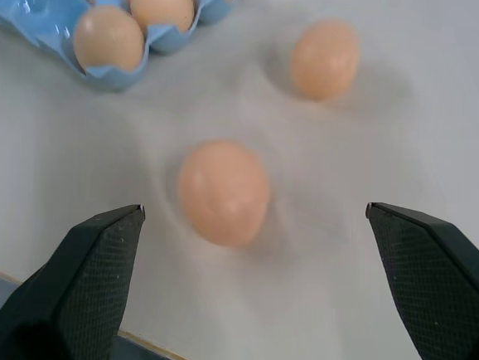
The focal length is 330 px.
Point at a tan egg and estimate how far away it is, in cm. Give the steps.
Position in the image: (325, 56)
Opposite edges: (291, 60), (358, 60)
Size in the image = 358 - 291 = 67 px
Real size ~ 3.7 cm
Distance from the camera = focal length * real size / size in the image = 330 * 3.7 / 67 = 18.2 cm
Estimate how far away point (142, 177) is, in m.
0.171
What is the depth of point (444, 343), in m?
0.066
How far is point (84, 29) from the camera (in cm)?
18.6
